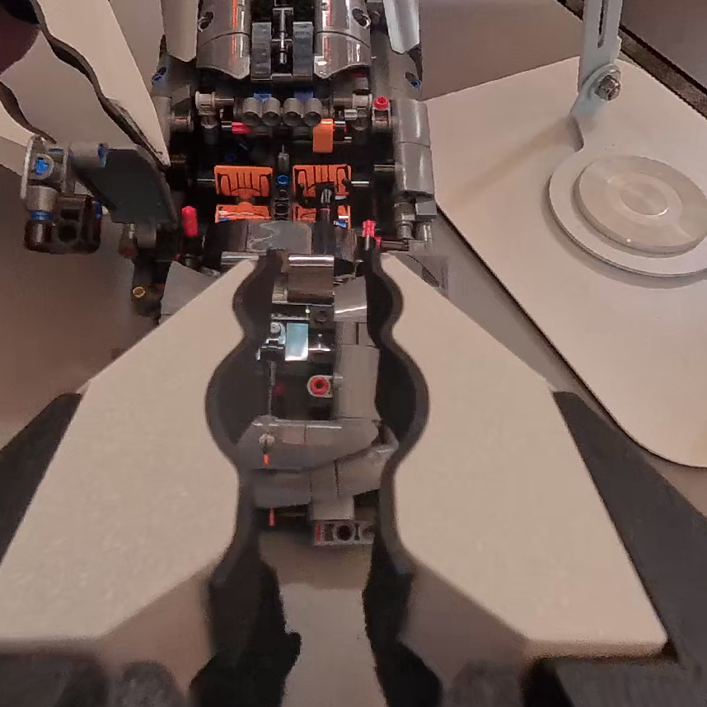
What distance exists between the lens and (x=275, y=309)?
0.211 m

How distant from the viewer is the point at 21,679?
59 millimetres

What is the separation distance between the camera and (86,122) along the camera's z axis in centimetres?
33.0

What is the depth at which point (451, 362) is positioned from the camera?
0.102 m

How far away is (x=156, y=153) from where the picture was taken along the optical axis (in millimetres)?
201

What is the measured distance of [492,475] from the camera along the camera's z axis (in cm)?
8.3
